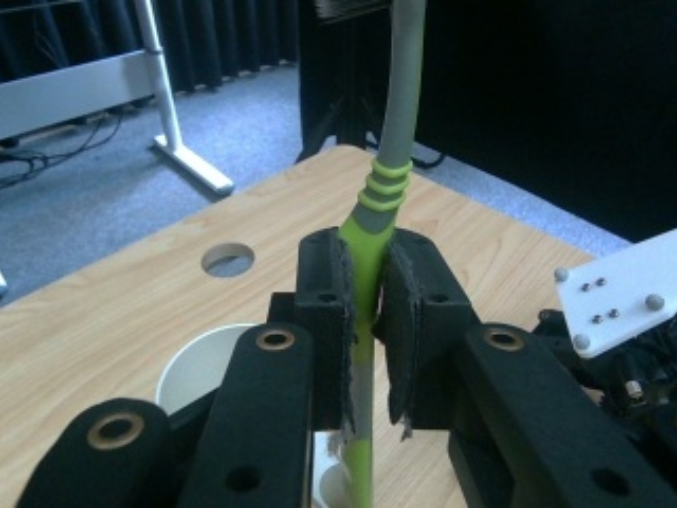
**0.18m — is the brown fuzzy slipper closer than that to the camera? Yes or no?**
I can't see the brown fuzzy slipper here.

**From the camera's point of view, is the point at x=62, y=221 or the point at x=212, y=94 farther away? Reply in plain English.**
In this photo, of the point at x=212, y=94 and the point at x=62, y=221, the more distant one is the point at x=212, y=94.

